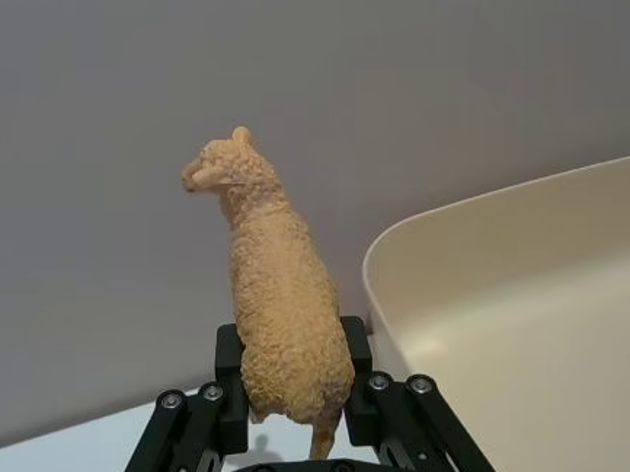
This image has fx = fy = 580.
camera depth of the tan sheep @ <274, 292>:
0.159 meters
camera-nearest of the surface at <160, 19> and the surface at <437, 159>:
The surface at <160, 19>
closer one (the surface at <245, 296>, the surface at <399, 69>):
The surface at <245, 296>
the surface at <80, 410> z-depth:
0.314 meters
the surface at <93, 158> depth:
0.252 meters
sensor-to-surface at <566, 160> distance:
0.356 meters
